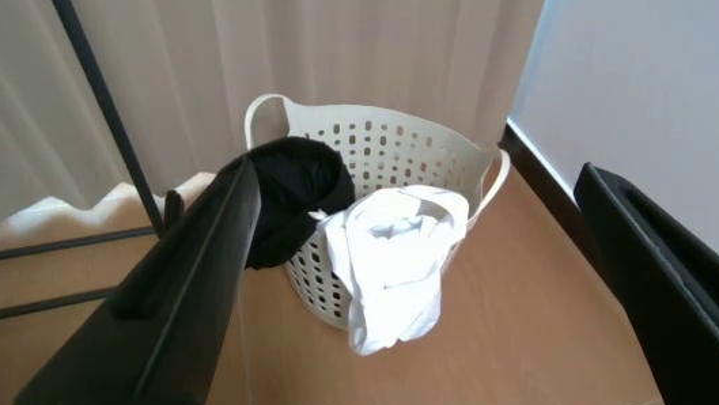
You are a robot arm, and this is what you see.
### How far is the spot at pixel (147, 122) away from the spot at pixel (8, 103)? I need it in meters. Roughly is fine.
~0.24 m

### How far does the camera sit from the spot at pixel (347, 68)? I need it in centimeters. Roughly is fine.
~109 cm

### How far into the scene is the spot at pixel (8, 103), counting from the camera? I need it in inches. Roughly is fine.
~36 in

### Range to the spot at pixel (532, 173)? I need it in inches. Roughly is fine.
~49 in

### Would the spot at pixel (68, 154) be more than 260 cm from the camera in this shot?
no

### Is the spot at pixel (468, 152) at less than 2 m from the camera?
yes

